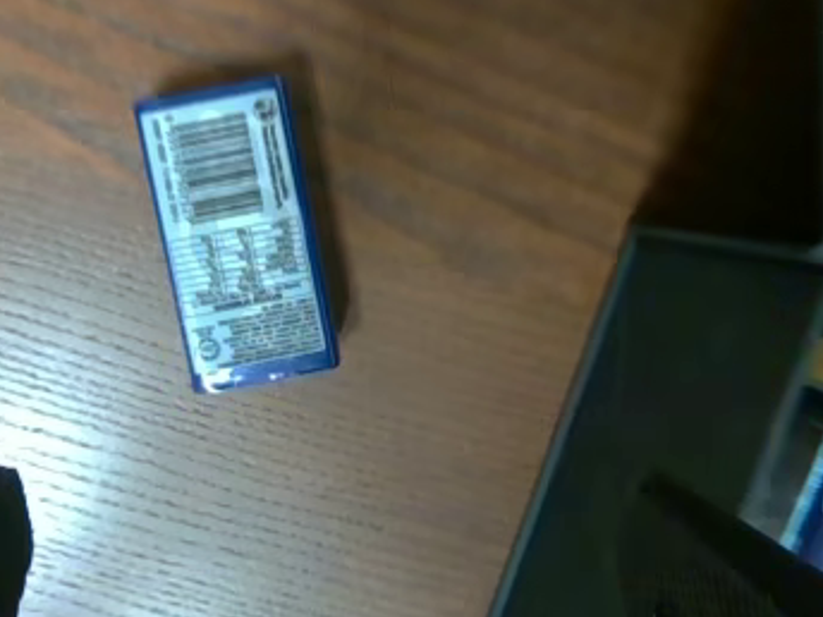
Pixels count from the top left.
hand-cam up/down offset from the tool axis to the small blue packet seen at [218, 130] ... 10 millimeters up
L/R offset from the gripper to the small blue packet ... 24 millimeters to the left
the small blue packet forward distance from tips along the approach axis ... 116 millimeters
